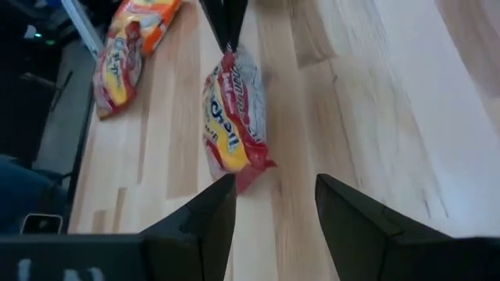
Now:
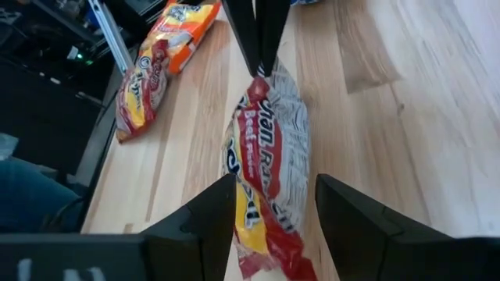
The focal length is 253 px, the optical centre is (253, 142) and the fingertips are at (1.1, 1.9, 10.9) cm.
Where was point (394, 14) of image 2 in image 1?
[332, 4]
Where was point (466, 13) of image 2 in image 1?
[381, 8]
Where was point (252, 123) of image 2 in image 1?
[228, 81]
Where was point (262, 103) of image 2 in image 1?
[232, 68]
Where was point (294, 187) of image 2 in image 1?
[258, 124]
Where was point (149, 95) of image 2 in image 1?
[128, 74]
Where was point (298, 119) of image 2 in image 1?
[255, 82]
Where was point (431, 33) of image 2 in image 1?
[357, 23]
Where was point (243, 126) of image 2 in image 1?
[222, 82]
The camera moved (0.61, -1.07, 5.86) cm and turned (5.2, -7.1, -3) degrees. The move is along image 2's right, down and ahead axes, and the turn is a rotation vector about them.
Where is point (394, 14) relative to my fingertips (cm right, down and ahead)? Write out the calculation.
Same point in image 1: (332, 4)
Lens distortion: small
With the camera's turn undone = (332, 4) rotated by (-5.2, 7.1, 3) degrees = (370, 32)
Parallax in x = 370 − 394 = -24 px
Pixels from centre = 370 − 253 = 117 px
Depth = (focal length × move right − pixels from centre × move ahead) ÷ parallax = (253 × 0.61 − 117 × 5.86) ÷ (-24) = (154.33 − 685.62) ÷ (-24) = -531.29 ÷ (-24) = 22.1 cm
Right of the camera ≈ 12.4 cm
Down from the camera ≈ -11.3 cm
Offset = (right, down, depth) − fingertips = (12.4, -11.3, 22.1) − (1.1, 1.9, 10.9) = (11.3, -13.2, 11.2) cm
Would closing now pinch that exact spot? no
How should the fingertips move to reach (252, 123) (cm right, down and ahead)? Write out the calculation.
Same point in image 1: (228, 81)
Lens distortion: too large to triangulate
Depth by eye ≈ 12.3 cm
Right of the camera = (x − centre x) × depth ÷ focal length = (252 − 253) × 12.3 ÷ 253 = 0.0 cm
Down from the camera = (y − centre y) × depth ÷ focal length = (123 − 142) × 12.3 ÷ 253 = -0.9 cm
Offset = (right, down, depth) − fingertips = (0.0, -0.9, 12.3) − (1.1, 1.9, 10.9) = (-1.1, -2.8, 1.4) cm
Would closing now pinch that exact spot? no
